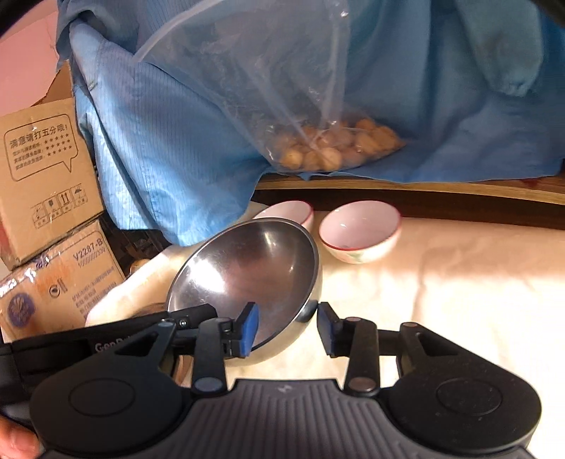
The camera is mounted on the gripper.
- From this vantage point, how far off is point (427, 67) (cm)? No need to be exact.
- 20cm
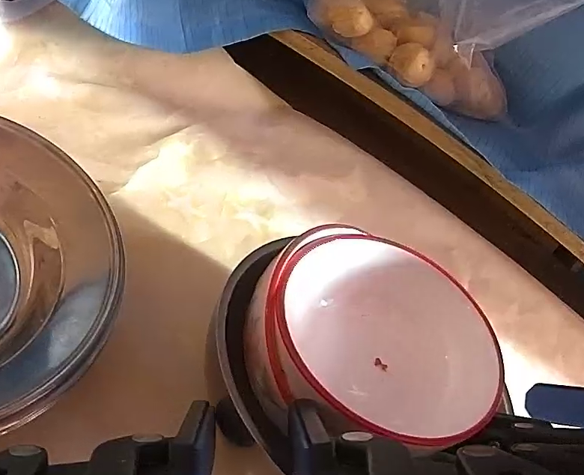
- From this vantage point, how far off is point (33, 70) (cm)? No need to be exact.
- 30cm
